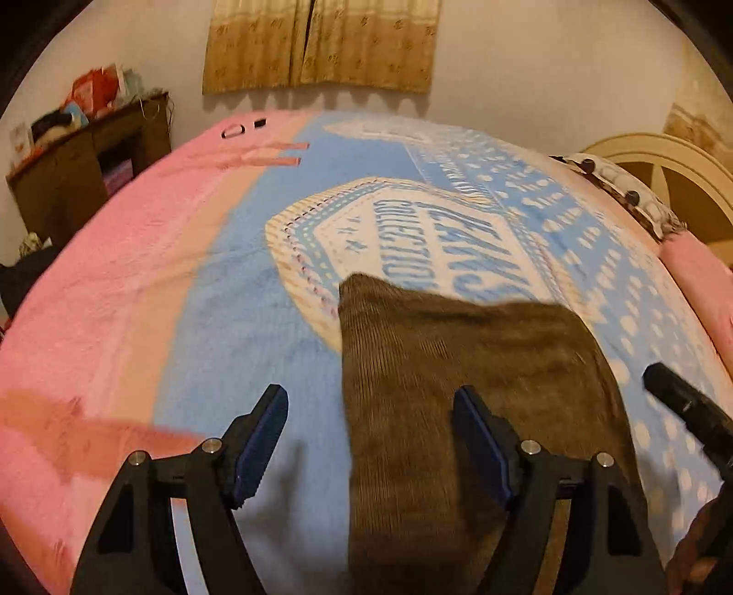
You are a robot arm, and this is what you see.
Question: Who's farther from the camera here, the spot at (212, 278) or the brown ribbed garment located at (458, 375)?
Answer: the spot at (212, 278)

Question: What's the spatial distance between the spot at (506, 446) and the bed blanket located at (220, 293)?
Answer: 8.9 inches

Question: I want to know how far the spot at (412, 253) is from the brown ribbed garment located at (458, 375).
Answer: 6.4 inches

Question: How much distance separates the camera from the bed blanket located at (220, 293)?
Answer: 8.5 inches

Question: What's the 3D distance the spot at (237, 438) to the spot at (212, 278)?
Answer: 7.5 inches

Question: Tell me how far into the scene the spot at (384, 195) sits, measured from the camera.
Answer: 14.6 inches

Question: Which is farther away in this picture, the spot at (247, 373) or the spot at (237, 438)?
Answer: the spot at (247, 373)

